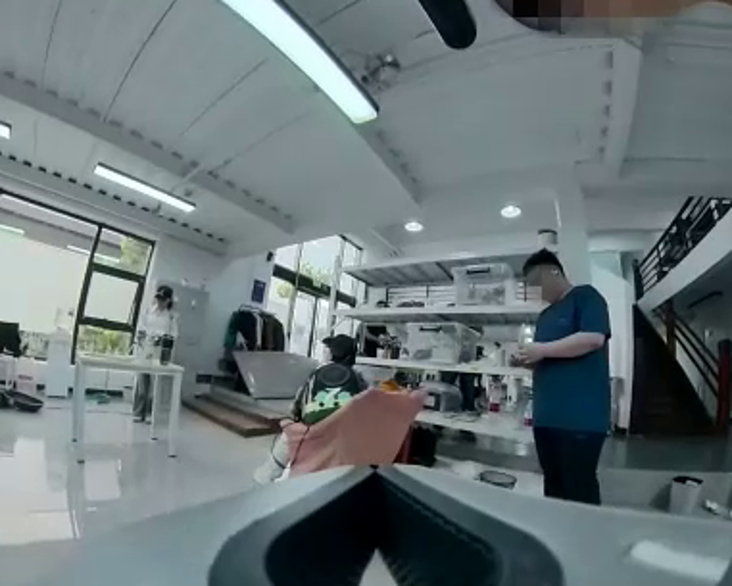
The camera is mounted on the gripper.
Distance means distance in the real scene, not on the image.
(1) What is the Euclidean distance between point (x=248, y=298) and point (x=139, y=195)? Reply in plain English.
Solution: As the crow flies, point (x=248, y=298) to point (x=139, y=195) is 2.69 m.
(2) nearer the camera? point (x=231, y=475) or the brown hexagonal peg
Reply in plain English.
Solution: I can't tell, because I don't see any brown hexagonal peg.
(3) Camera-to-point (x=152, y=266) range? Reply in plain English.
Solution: Seen from the camera, point (x=152, y=266) lies at a depth of 4.12 m.
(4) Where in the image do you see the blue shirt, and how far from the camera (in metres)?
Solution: (x=573, y=375), 1.15 m
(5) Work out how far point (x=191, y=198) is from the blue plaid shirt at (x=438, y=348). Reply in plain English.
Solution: I don't see the blue plaid shirt anywhere in the frame.
